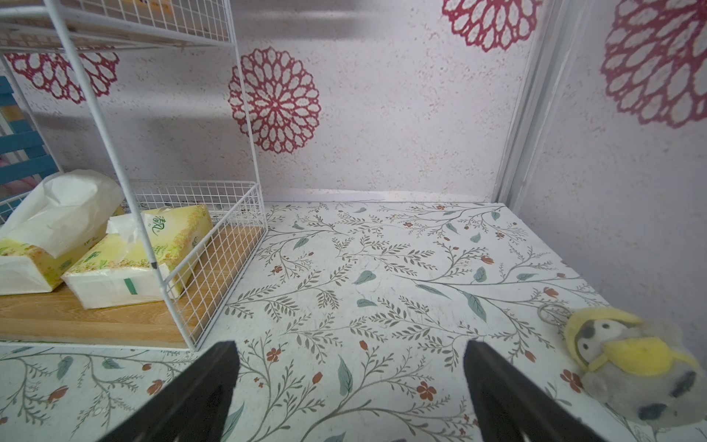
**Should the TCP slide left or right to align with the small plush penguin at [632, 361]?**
Right, I think.

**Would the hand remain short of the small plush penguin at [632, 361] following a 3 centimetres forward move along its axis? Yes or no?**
yes

